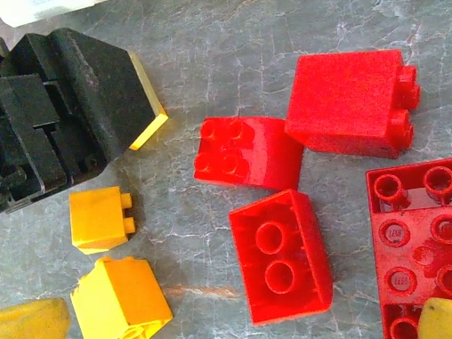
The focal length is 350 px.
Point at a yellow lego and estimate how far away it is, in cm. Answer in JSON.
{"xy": [118, 301], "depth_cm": 16.9}
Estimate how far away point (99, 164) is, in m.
0.15
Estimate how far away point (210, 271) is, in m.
0.18
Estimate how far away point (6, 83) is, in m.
0.12
